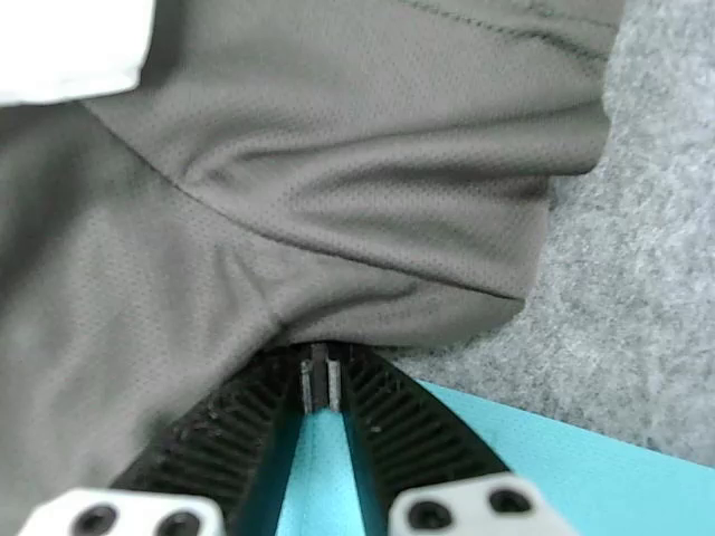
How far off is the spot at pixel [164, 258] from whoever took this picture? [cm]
13.3 centimeters
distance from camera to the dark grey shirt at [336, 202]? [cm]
12.9 centimeters
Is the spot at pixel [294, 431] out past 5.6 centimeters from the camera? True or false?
True
